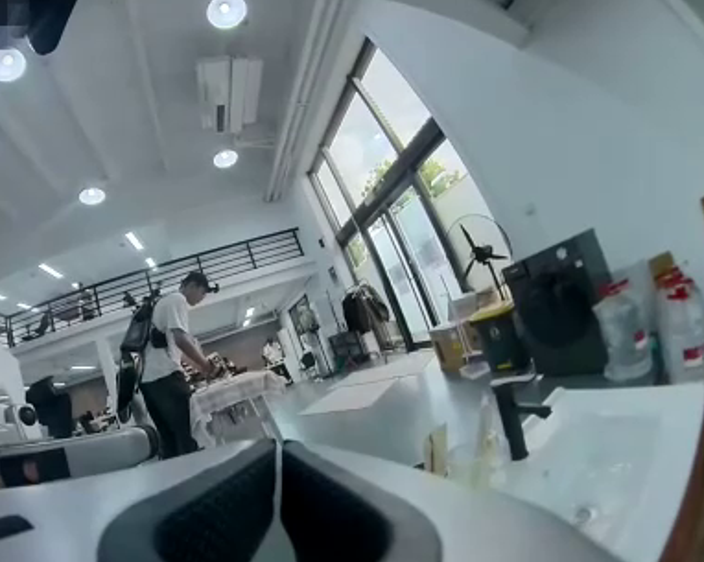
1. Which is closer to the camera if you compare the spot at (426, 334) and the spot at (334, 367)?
the spot at (426, 334)
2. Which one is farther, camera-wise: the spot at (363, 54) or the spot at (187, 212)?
the spot at (187, 212)
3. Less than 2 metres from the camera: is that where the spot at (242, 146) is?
no
